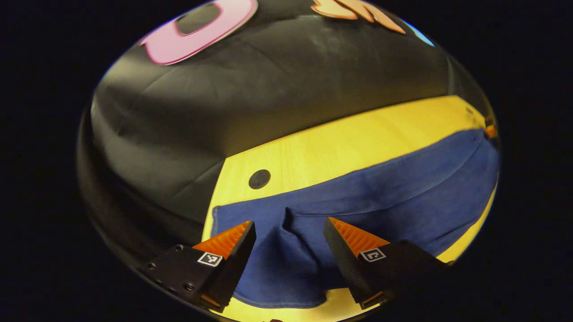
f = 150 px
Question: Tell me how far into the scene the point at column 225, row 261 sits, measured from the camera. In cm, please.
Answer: 6.7 cm from the camera.

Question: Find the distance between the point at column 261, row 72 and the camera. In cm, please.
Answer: That's 19.7 cm.

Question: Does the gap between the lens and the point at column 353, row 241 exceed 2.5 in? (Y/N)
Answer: Y

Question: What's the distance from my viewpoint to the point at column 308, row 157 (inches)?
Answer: Estimated at 9.7 in.

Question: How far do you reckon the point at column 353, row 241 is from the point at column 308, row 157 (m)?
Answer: 0.180 m or so.

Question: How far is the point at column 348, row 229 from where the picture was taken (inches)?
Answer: The point at column 348, row 229 sits about 4.3 in away.

